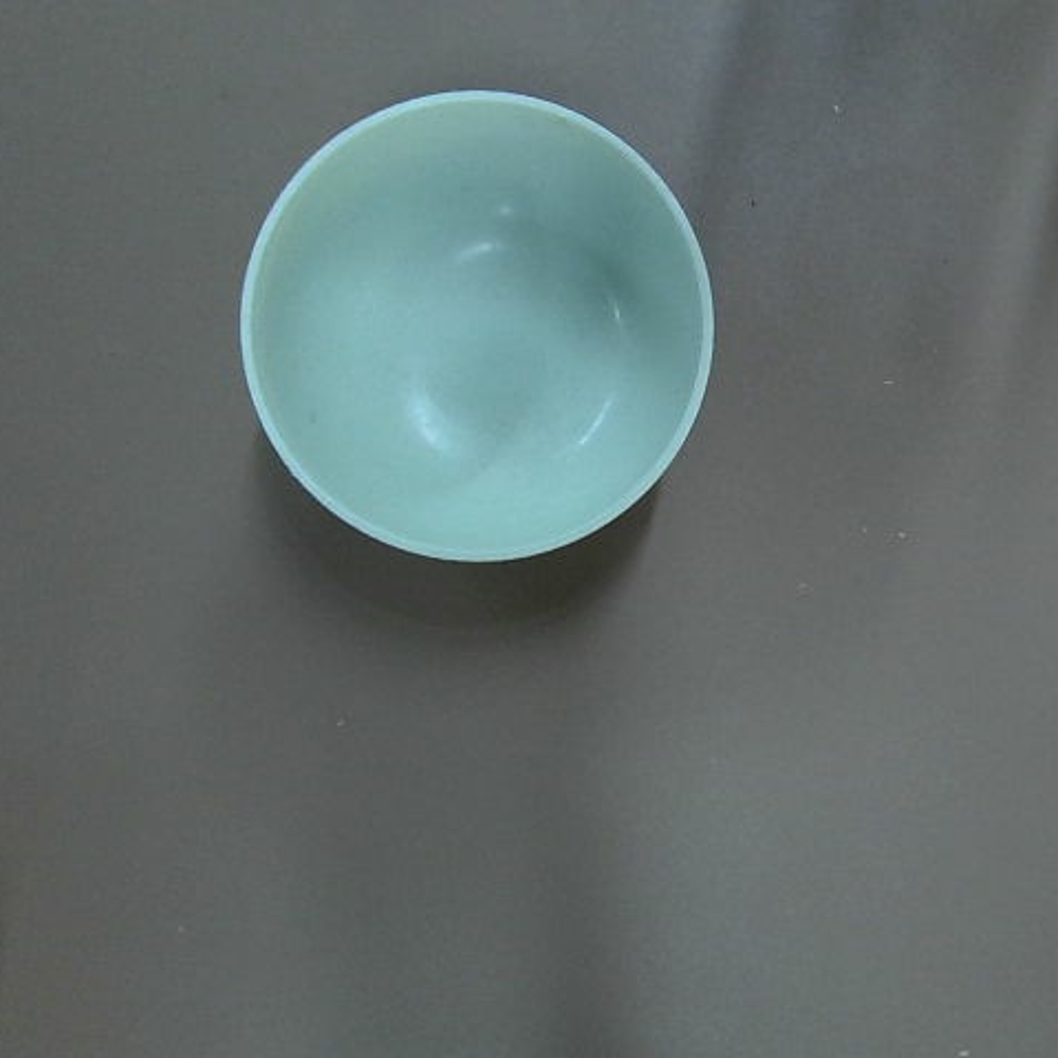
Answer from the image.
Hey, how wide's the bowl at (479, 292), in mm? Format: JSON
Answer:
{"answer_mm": 134}
